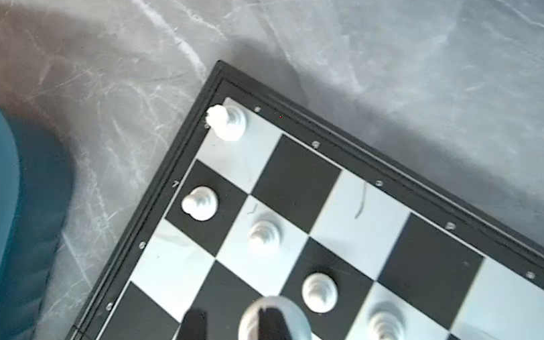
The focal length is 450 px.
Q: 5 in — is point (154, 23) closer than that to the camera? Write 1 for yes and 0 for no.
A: 0
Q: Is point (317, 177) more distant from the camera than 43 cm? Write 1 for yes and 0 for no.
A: 0
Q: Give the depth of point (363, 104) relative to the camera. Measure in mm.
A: 256 mm.
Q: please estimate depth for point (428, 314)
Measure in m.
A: 0.228 m.
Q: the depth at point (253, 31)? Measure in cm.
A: 26.8 cm.
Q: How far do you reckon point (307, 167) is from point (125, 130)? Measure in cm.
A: 12.0 cm.
